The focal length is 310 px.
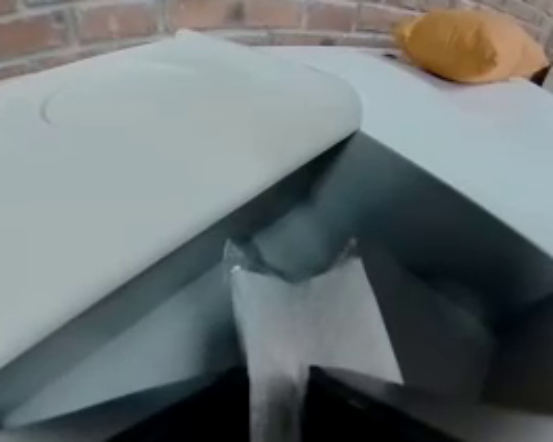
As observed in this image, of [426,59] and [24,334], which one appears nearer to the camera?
[24,334]

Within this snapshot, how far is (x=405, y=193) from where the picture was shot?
0.142 meters

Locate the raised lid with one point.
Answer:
[51,204]

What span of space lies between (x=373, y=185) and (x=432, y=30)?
0.451 metres

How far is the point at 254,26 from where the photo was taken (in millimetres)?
457

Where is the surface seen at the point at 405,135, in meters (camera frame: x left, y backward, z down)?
(-0.134, -0.309, -0.089)

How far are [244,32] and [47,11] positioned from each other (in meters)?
0.287

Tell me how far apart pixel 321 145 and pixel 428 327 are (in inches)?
3.97

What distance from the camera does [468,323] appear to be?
14.4 centimetres

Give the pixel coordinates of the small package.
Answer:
[296,311]

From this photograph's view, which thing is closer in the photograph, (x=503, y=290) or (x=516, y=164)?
(x=503, y=290)

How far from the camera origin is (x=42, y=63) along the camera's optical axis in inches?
13.25

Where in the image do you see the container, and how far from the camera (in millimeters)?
(491,288), 133 millimeters

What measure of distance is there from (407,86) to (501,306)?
1.255 ft

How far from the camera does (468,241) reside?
13.2 centimetres

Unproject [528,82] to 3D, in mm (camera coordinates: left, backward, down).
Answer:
(-651, -654, -352)

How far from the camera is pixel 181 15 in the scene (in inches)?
15.45

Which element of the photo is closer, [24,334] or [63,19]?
[24,334]

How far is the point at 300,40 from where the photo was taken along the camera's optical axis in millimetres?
515

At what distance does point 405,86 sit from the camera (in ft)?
1.381
